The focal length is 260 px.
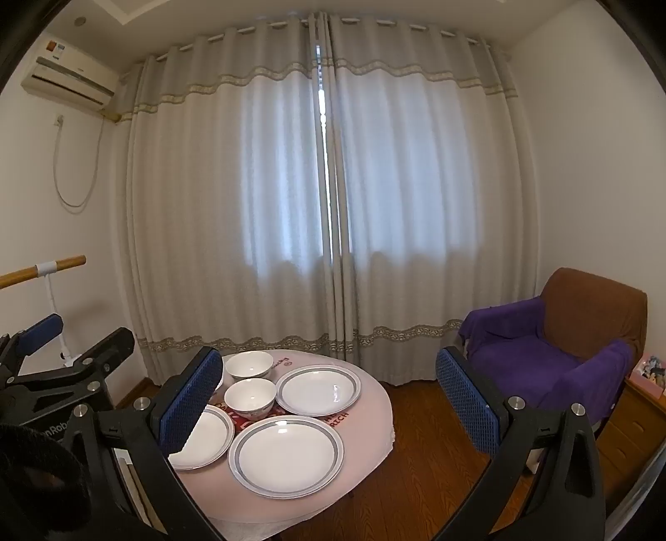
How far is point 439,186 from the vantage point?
941mm

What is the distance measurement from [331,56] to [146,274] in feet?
4.373

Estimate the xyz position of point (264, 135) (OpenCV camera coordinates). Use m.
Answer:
(-0.256, -0.560, 0.918)

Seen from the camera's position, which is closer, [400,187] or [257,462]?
[257,462]

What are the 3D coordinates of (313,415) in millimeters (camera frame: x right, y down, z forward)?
(-31, 307, 499)

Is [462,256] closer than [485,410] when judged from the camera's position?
No

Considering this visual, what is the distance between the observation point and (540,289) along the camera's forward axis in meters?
0.932

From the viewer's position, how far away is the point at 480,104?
2.736 feet

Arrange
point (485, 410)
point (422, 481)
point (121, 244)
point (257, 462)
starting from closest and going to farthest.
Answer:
point (485, 410)
point (257, 462)
point (422, 481)
point (121, 244)

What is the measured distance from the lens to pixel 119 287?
3.804 feet

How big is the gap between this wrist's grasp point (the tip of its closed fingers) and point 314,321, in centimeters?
97.6

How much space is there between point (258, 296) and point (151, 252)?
1.929 ft

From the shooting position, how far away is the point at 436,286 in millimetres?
1045

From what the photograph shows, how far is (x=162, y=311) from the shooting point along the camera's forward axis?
110.7 centimetres

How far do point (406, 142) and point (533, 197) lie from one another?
0.641 metres

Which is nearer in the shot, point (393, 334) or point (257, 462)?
point (257, 462)

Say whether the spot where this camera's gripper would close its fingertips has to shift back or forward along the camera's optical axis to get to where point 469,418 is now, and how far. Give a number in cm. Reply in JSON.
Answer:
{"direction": "back", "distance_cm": 5.8}

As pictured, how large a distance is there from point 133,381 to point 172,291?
84.5cm

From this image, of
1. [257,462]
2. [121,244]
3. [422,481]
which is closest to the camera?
[257,462]

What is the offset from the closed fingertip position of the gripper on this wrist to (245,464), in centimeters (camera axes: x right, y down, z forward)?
(-15.0, 30.9, 22.8)

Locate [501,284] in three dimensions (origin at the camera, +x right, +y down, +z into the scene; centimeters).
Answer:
(81.8, 4.9, 102.2)

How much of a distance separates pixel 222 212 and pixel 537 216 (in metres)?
1.389

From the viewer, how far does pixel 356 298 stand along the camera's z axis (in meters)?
1.085

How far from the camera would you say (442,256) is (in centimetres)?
101.1

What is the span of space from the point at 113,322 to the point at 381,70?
1.992m

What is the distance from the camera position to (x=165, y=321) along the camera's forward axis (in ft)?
3.676

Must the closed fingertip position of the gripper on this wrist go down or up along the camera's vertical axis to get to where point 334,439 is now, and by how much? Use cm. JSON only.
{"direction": "down", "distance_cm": 27.7}
